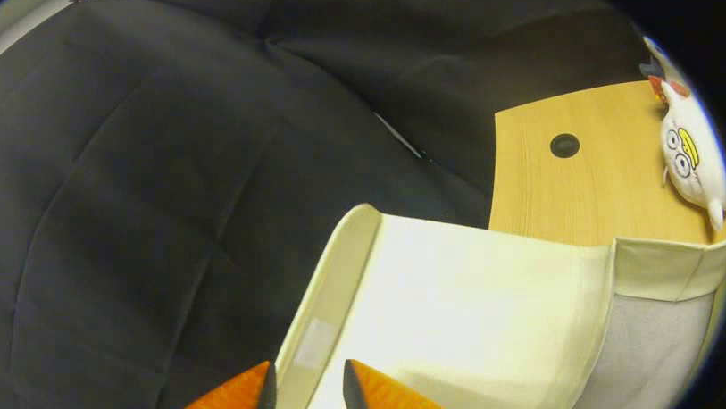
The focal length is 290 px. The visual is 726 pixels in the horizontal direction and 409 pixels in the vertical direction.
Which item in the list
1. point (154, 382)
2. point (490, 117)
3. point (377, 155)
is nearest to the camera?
point (154, 382)

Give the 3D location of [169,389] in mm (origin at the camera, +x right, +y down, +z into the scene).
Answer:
(-399, 444, 396)

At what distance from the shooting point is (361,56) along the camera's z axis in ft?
2.207

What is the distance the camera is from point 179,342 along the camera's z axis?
453 mm

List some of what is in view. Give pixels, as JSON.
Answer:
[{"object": "storage box lid", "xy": [468, 309]}]

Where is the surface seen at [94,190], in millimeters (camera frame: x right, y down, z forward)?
(-552, -65, 425)

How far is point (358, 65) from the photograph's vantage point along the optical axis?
707mm

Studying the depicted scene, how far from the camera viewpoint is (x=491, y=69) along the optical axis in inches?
21.30

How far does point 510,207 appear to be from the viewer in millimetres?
459

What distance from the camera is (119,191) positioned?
1.514 feet

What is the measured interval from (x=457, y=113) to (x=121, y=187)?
0.830 m

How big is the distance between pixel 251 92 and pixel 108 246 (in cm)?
54.3

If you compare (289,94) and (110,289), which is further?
(289,94)

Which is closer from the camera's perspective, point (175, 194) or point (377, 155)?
point (175, 194)

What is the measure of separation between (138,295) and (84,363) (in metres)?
0.230

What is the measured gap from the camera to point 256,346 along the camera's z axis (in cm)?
55.4

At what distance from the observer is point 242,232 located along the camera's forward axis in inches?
23.72

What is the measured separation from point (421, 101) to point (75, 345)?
3.480 ft
